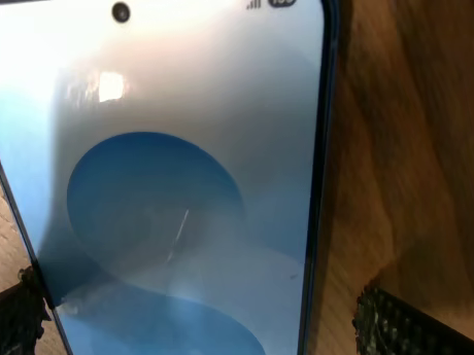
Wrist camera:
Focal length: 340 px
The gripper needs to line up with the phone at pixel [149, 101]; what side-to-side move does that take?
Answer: left 1.0 centimetres
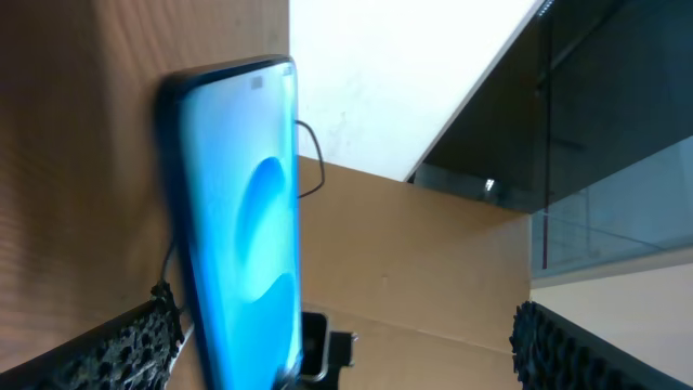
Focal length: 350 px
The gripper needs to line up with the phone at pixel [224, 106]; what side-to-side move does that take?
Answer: left 2.9 centimetres
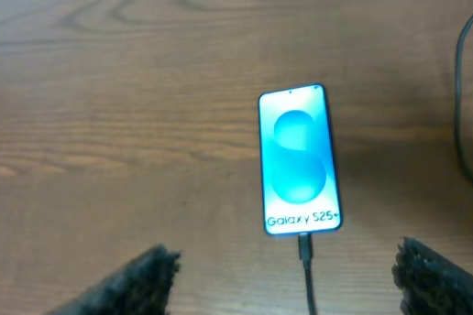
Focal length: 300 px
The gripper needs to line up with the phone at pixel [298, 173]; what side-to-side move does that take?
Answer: right 1.8 centimetres
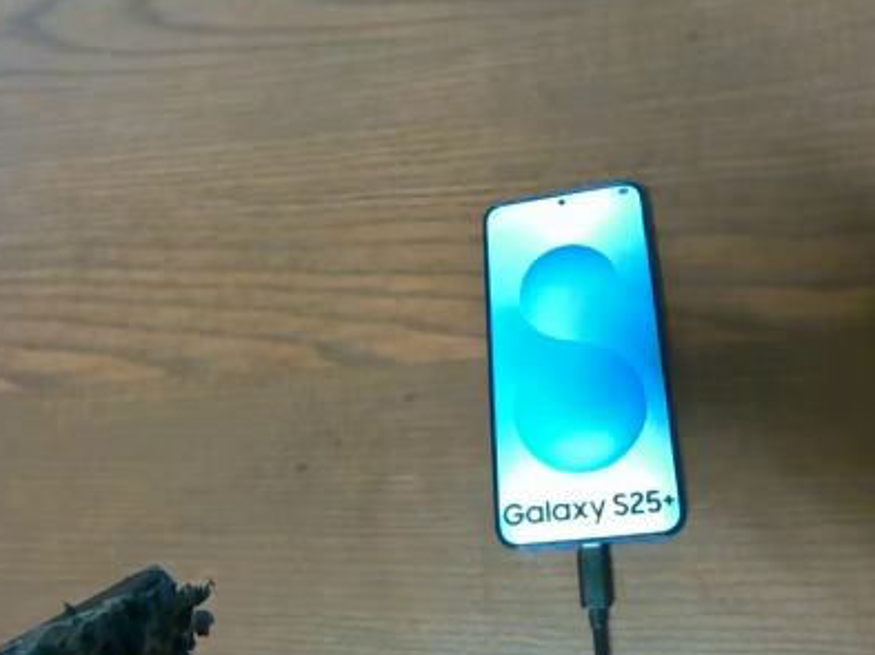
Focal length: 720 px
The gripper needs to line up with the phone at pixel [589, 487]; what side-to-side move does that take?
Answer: right 2.2 centimetres
